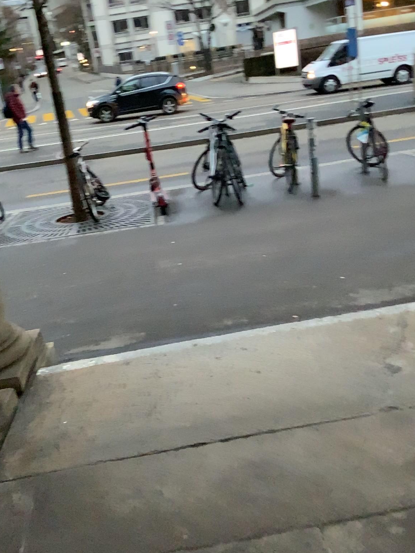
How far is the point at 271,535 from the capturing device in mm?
1811

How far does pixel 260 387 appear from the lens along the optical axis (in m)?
2.64

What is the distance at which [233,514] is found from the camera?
1.92m

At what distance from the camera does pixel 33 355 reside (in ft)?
10.3

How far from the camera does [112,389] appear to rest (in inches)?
111

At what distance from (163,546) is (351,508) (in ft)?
2.03

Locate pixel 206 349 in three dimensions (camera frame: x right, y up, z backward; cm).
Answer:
(-1, -39, -307)

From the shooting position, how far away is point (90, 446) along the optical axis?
239 cm

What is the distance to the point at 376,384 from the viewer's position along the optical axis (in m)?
2.51

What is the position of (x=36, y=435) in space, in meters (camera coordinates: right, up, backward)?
(-0.75, -0.70, -2.52)

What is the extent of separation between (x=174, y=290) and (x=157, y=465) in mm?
2415

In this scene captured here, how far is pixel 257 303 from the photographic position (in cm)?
409

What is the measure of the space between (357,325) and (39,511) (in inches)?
72.2

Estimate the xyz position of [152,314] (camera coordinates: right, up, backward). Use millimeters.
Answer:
(-398, -276, -4139)

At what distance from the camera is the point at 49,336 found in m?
3.98

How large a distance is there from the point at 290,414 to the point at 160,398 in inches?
24.8

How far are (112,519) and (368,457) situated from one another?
3.06ft
